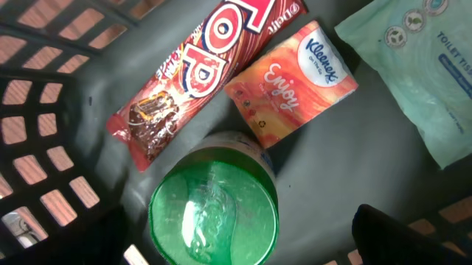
With the camera at the origin and axes x right, y down, z forward, what are the coordinates of the red wrapper in millimetres? (-6, -63, 160)
Along the camera axes (x right, y down, z forward), how far is the round green lid from the camera in each direction? Give signed values in millimetres. (-11, 39, 114)
